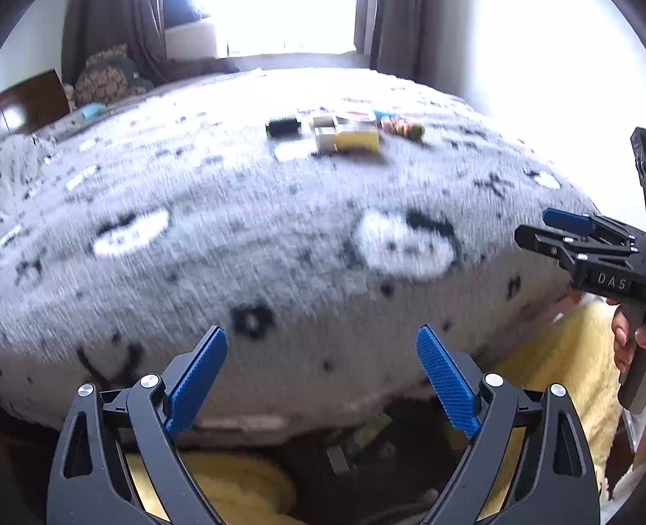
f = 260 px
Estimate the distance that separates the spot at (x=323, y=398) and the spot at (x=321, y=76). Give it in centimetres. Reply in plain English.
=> The Euclidean distance from the spot at (x=323, y=398) to the spot at (x=321, y=76) measures 117.5 centimetres.
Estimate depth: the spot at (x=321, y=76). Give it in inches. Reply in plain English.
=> Looking through the camera, the spot at (x=321, y=76) is about 35.9 inches away.
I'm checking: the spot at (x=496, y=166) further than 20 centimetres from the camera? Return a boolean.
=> true
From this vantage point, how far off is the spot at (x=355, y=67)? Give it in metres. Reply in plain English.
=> The camera is separated from the spot at (x=355, y=67) by 1.445 metres.
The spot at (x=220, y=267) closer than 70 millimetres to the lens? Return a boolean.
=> false
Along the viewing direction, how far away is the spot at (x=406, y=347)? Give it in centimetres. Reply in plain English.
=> The spot at (x=406, y=347) appears at a camera distance of 18.6 centimetres.
